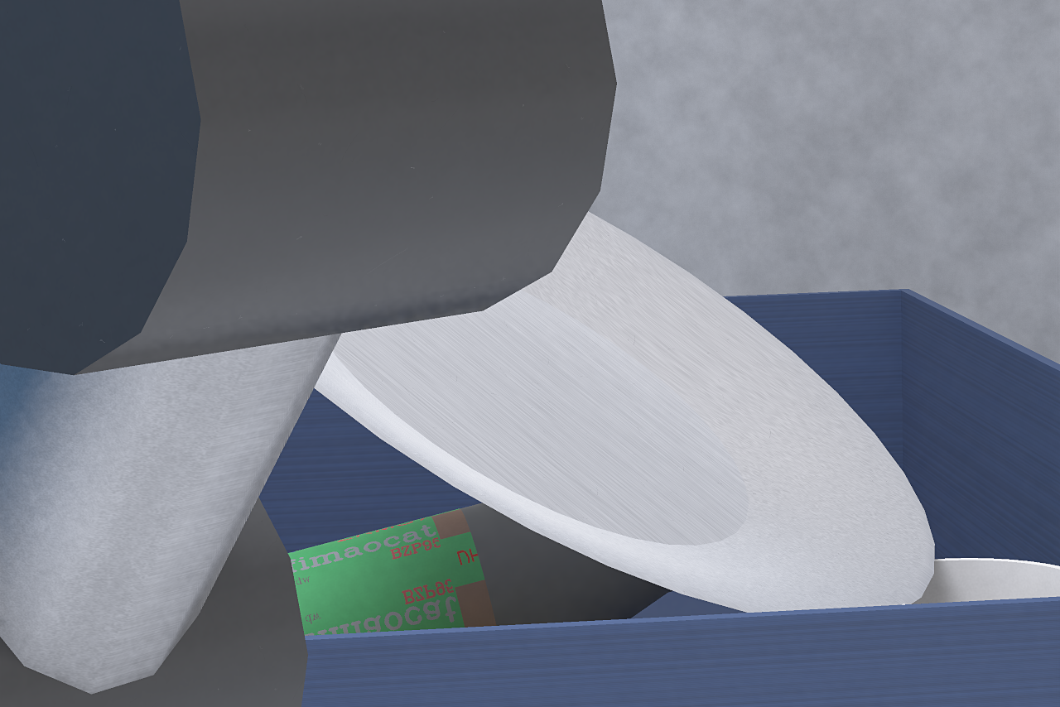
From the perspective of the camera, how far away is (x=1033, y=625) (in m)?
0.742

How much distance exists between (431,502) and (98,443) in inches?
34.59

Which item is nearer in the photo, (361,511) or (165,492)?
(165,492)

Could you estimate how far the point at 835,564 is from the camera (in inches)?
36.33

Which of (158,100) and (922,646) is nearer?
(158,100)

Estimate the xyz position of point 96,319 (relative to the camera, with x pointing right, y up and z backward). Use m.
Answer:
(-0.058, 0.004, -0.416)

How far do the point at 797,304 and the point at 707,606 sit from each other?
0.147 meters

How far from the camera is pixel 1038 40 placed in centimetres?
400.9

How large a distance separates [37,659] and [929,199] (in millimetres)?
3661

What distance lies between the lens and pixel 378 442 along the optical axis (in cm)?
132.2

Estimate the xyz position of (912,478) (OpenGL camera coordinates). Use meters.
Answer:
(0.164, -0.054, -1.333)

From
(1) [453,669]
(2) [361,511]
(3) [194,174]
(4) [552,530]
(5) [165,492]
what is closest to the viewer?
(3) [194,174]

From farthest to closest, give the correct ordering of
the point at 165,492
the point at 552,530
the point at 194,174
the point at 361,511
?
the point at 361,511 > the point at 552,530 > the point at 165,492 > the point at 194,174

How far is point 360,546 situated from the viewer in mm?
1045

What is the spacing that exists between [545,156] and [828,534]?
514mm

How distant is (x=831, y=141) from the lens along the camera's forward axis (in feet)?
13.468

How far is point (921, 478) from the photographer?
51.84 inches

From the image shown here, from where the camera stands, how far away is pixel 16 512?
0.460m

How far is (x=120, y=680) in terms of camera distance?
1.597ft

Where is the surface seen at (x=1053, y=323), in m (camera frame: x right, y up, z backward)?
(0.684, 0.039, -4.055)

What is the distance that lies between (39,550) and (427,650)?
10.64 inches

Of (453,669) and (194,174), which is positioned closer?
(194,174)

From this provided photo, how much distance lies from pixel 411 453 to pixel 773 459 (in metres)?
0.199
